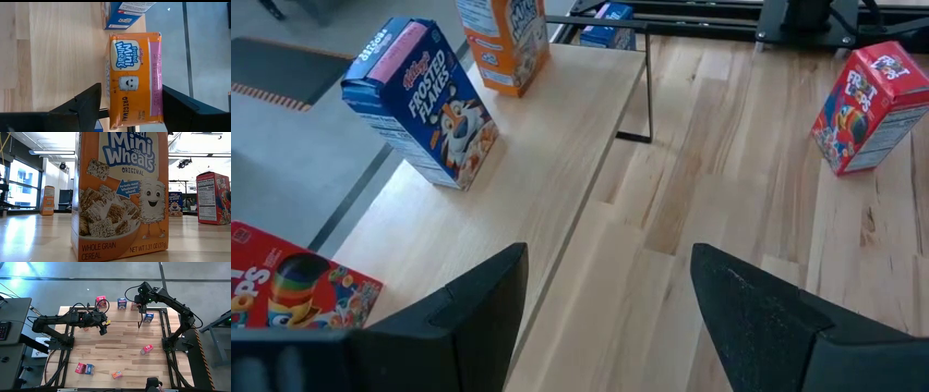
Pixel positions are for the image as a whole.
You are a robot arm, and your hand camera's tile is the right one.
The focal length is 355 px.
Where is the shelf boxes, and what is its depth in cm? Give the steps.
Pixel: (438, 103)
Opposite edges: (369, 42), (487, 153)
Apparent span = sqrt((487 - 369)**2 + (153 - 42)**2) = 162 px
True span ~ 12.5 cm
Depth = focal length * true span / apparent span = 355 * 12.5 / 162 = 27.4 cm
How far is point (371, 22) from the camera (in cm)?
257.5
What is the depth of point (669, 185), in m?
0.449
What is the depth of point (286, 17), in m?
2.852
